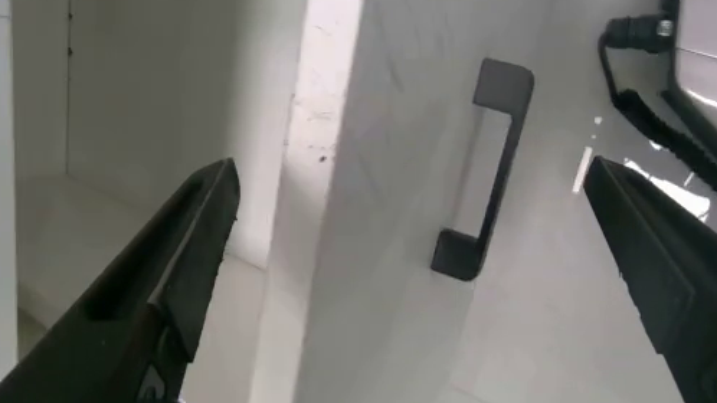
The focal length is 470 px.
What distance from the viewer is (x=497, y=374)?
69.2 centimetres

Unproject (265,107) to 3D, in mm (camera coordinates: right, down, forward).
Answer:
(-75, -76, 381)

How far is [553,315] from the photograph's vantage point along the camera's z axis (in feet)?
2.08

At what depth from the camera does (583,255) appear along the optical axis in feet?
1.97

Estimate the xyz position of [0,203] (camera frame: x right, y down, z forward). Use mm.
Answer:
(-157, 1, 214)

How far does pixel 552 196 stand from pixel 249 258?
386mm

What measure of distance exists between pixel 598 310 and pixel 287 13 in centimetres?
51.8

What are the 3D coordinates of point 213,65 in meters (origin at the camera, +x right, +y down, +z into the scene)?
(-0.121, -0.113, 0.399)

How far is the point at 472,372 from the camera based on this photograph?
2.337 feet

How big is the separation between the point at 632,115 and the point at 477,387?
45.4 cm

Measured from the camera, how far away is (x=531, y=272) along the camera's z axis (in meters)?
0.64

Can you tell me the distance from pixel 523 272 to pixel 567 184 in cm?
14.2

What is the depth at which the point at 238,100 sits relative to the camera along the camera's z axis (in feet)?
1.29

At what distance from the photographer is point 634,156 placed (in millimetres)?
510

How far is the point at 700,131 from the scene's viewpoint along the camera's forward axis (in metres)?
0.37

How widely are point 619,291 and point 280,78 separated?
1.620ft

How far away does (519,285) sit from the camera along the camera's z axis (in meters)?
0.65

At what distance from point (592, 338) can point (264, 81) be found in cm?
52.2
